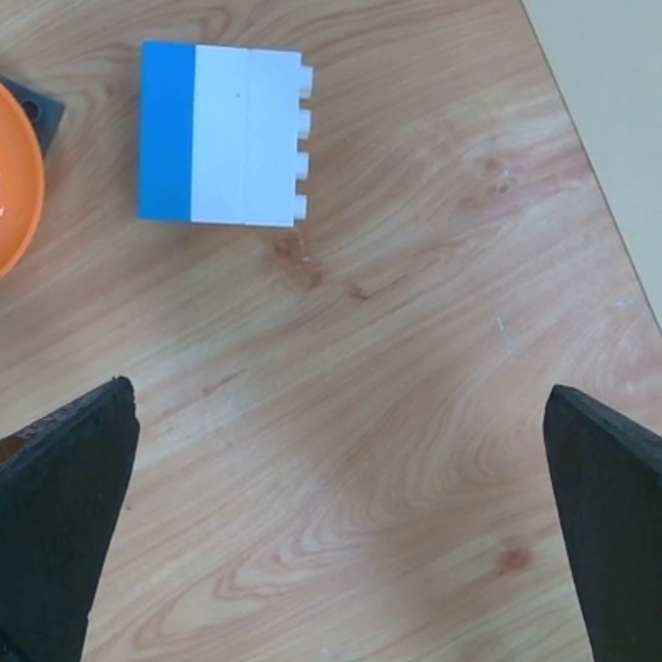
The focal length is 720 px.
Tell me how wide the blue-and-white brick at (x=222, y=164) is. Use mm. Probably around 59 millimeters.
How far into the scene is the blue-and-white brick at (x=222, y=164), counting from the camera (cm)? Close to 26.6 centimeters.
